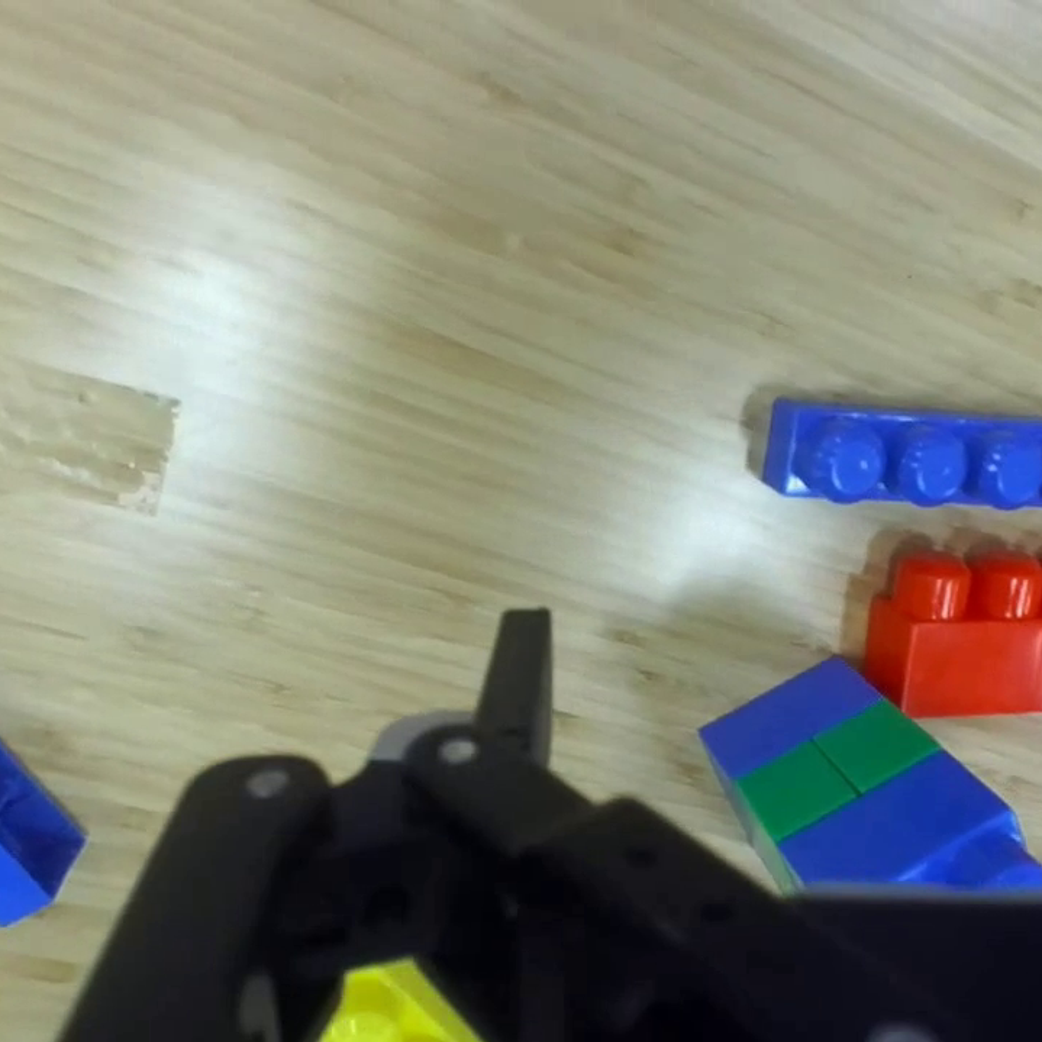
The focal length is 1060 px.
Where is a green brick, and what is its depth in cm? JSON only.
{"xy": [878, 741], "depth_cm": 36.0}
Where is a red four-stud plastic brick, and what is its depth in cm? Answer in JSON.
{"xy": [1000, 628], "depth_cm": 39.7}
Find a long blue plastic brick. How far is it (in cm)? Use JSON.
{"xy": [929, 831], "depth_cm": 31.6}
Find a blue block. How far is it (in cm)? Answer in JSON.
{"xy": [852, 454], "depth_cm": 35.1}
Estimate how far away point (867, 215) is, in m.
0.366
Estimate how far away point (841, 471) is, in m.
0.352
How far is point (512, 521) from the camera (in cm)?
36.6
